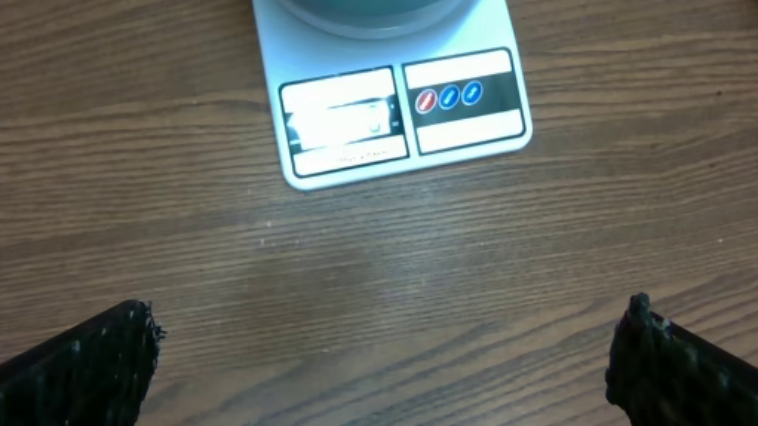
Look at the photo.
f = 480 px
Tell me if the tool tip is pointed at the white scale near (398, 97) with no more than 1 centimetre of miss.
(1) No (2) Yes
(1) No

how far till the fingertips are even with the white scale near (398, 97)
(1) 9.2 centimetres (2) 4.2 centimetres (3) 20.1 centimetres (4) 43.7 centimetres
(3) 20.1 centimetres

